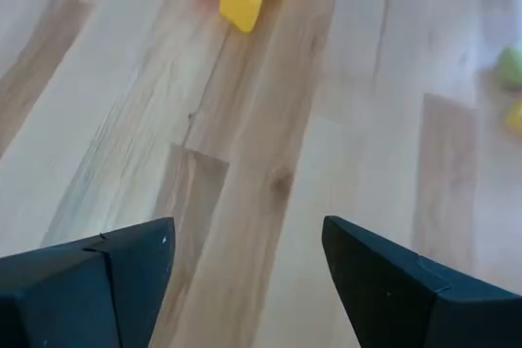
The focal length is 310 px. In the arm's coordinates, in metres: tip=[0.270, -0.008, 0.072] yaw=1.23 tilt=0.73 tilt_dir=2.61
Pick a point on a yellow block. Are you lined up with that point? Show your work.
Yellow block: at (513, 125)
Spot straight below the gripper: (215, 259)
Gap right in the picture: about 0.243 m
Gap up in the picture: about 0.107 m
Picture right, in the arm's axes = (cos(yaw), sin(yaw)) = (cos(1.23), sin(1.23)) = (0.334, 0.942)
Picture up, in the arm's axes = (-sin(yaw), cos(yaw)) = (-0.942, 0.334)
Move = gap right * picture right + gap up * picture up = 0.243 * (0.334, 0.942) + 0.107 * (-0.942, 0.334) = (-0.020, 0.265) m
Goal = tip + move = (0.270, -0.008) + (-0.020, 0.265) = (0.250, 0.257) m
Length of the move = sqrt((-0.020)^2 + 0.265^2) = 0.266 m
Lined up (within 0.02 m)? 0.266 >= 0.02, so no
